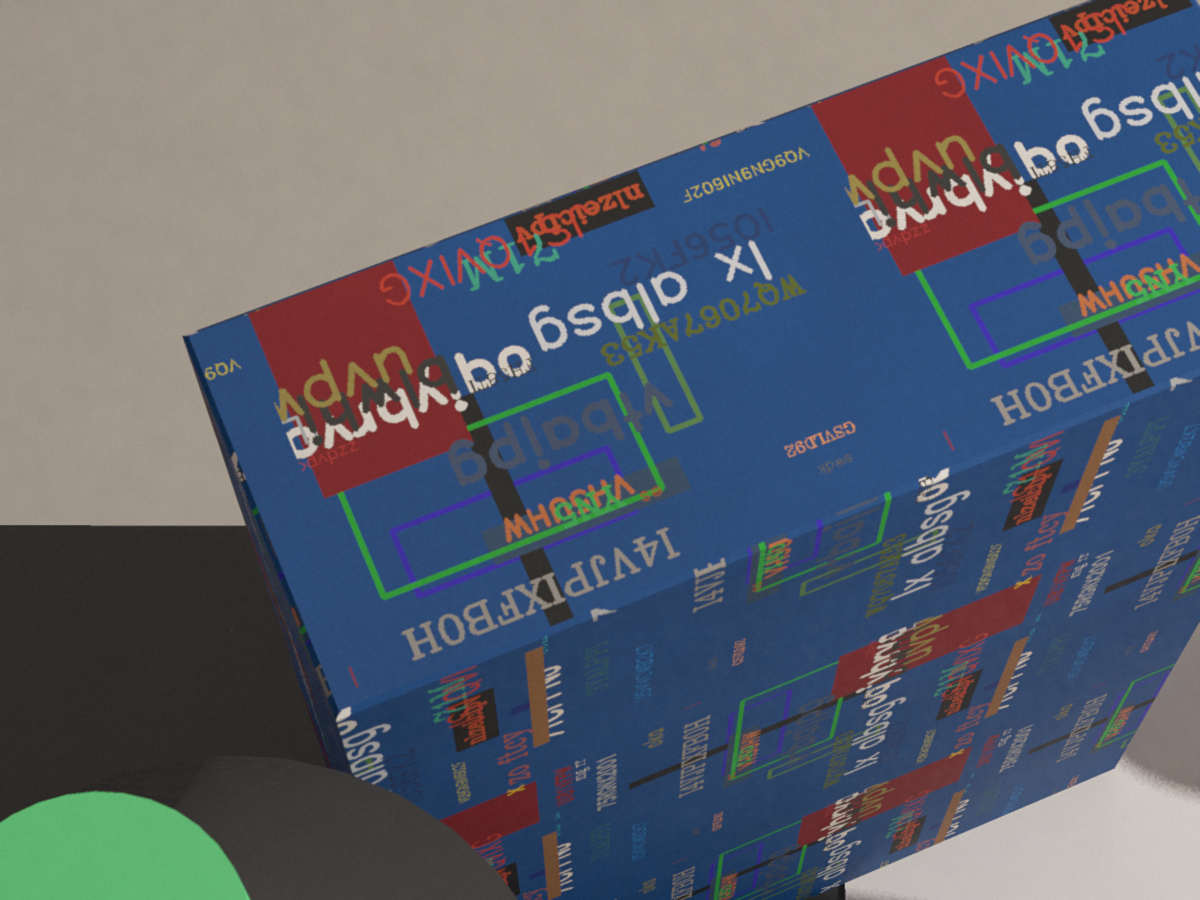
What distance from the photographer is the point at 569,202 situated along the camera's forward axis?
0.37 m

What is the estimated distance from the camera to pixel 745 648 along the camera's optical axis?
378 millimetres

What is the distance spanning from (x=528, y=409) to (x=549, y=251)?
0.082ft

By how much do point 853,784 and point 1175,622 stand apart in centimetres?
6.6

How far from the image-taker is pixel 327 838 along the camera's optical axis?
286mm

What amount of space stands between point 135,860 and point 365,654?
10.7cm

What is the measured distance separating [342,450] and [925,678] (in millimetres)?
128

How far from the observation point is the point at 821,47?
1.75m

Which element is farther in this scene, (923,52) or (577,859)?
(923,52)

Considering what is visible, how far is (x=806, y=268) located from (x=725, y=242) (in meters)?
0.01

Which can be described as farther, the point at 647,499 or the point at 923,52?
the point at 923,52

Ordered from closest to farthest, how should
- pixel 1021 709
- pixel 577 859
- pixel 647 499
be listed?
1. pixel 647 499
2. pixel 577 859
3. pixel 1021 709

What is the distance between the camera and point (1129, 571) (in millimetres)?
426

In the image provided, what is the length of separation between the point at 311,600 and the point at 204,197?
139.7 cm

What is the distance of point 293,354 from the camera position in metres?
0.36

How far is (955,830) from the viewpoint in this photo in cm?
54.5

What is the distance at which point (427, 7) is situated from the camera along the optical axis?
1.77 metres

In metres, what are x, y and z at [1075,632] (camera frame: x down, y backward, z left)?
(0.032, -0.446, -0.083)

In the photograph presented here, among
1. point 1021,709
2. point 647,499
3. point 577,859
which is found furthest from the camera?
point 1021,709

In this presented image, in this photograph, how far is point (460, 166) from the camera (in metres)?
1.72

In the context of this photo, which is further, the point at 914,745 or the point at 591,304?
the point at 914,745

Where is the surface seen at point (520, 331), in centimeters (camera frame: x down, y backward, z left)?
(-1.7, -35.8, 1.1)

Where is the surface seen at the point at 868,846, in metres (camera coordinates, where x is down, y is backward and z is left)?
(0.082, -0.524, -0.055)
